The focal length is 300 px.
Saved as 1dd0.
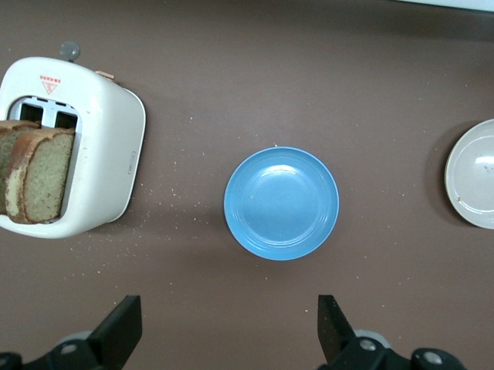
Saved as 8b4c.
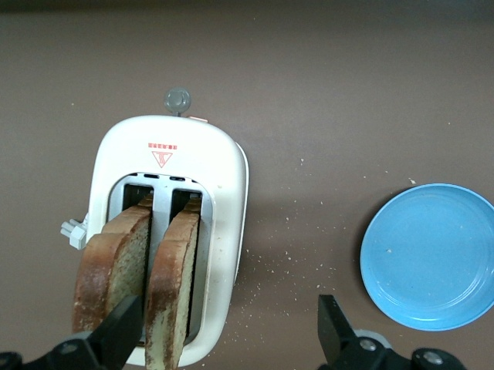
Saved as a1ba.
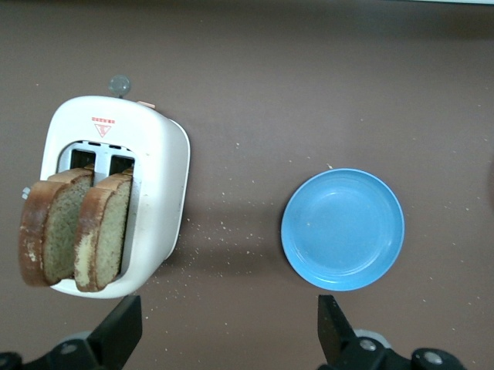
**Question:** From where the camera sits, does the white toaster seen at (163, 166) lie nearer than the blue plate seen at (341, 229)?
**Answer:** yep

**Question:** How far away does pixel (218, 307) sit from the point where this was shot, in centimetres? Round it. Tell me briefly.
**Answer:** Depth: 50 cm.

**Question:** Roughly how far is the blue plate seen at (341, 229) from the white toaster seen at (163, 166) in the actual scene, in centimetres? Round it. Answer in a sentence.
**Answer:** That's roughly 31 cm.

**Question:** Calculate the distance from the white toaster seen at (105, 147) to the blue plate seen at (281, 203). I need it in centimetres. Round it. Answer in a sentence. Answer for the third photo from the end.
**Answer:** I get 30 cm.

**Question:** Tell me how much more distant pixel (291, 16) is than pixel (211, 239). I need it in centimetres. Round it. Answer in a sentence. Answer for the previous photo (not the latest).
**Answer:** Pixel (291, 16) is farther by 15 cm.

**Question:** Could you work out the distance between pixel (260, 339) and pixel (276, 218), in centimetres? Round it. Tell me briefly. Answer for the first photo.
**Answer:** Just about 24 cm.

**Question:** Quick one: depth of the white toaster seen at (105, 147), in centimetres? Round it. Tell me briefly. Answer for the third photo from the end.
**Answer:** 38 cm from the camera.

